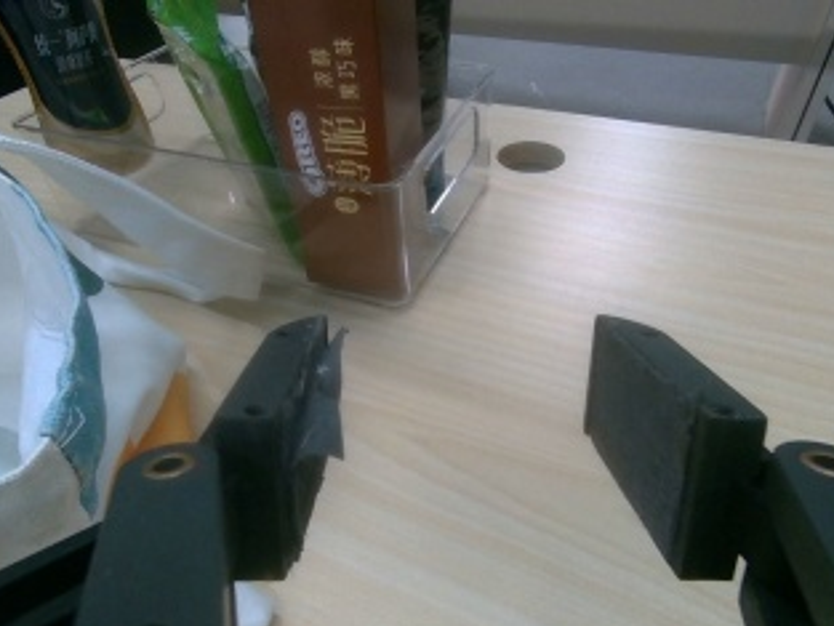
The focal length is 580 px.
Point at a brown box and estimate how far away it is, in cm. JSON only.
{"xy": [334, 46], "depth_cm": 22.6}
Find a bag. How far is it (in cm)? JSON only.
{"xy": [9, 374], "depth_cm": 29.1}
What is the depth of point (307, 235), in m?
0.299
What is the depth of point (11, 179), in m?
0.162
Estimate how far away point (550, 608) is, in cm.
19.8
